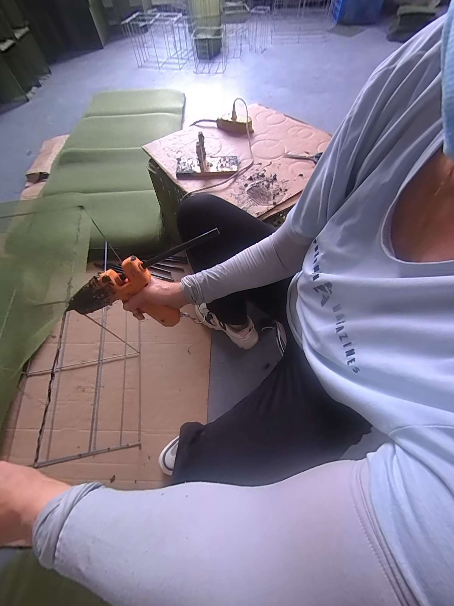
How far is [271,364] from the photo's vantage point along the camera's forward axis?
75.7 cm

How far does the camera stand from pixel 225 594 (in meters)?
0.135

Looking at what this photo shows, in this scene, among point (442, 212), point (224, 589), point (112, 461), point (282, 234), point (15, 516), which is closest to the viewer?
point (224, 589)

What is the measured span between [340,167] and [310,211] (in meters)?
0.070

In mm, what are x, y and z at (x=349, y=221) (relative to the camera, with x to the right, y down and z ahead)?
(143, -95, 255)

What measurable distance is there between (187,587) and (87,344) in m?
0.820

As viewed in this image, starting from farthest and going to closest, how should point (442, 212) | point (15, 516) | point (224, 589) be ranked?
point (15, 516)
point (442, 212)
point (224, 589)

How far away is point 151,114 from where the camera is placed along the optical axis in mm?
1503

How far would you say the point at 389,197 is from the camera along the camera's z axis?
0.691 ft

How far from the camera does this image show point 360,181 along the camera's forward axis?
0.235 meters

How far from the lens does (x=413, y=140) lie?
7.36 inches

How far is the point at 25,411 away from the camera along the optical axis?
71.0 cm

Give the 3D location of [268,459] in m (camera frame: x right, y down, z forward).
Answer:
(0.044, 0.167, 0.232)

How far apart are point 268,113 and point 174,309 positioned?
92.7 centimetres

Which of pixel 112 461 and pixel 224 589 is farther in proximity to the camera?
pixel 112 461

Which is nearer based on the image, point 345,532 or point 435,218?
point 345,532

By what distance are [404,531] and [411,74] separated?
323 mm

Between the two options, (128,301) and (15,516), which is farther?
(128,301)

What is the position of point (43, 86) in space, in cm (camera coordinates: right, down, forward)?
(-150.2, -176.9, 178.2)

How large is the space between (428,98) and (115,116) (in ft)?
6.365

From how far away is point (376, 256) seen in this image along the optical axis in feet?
0.780

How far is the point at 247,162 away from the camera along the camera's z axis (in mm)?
722

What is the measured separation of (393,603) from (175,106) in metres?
2.205
